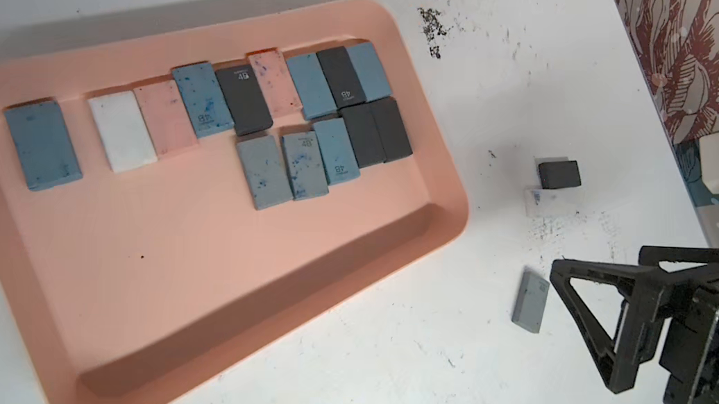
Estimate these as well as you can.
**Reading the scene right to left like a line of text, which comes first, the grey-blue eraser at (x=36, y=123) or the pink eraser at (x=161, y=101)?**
the pink eraser

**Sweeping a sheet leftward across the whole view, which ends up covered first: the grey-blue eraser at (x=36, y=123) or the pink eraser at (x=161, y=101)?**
the pink eraser

